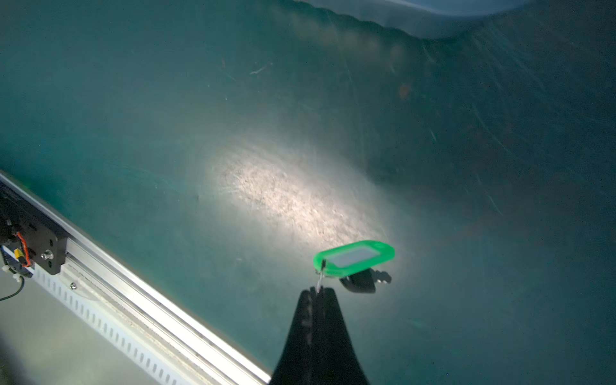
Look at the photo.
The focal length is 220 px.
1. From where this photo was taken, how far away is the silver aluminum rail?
roughly 10.3 inches
